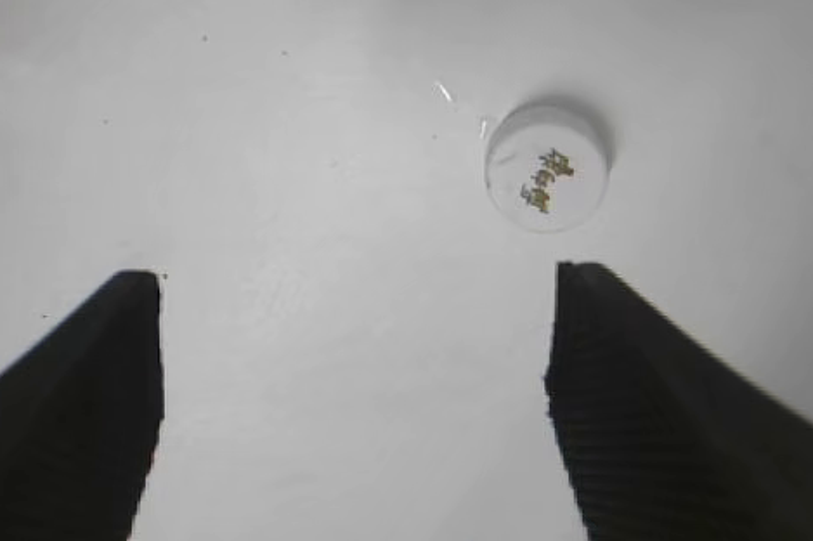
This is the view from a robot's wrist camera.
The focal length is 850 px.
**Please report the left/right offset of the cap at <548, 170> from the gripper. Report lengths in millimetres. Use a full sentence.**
The lateral move that lines the hand up with the cap at <548, 170> is 47 millimetres to the right.

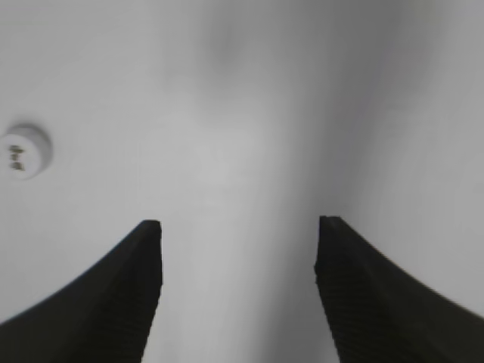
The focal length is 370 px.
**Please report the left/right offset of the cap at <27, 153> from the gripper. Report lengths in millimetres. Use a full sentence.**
The lateral move that lines the hand up with the cap at <27, 153> is 124 millimetres to the left.

